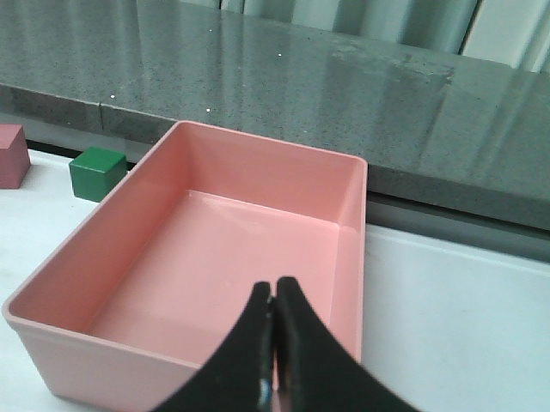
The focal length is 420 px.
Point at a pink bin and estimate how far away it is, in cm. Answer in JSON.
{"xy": [222, 210], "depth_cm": 55.4}
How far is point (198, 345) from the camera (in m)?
0.387
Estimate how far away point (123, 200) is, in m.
0.411
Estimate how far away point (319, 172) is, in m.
0.529
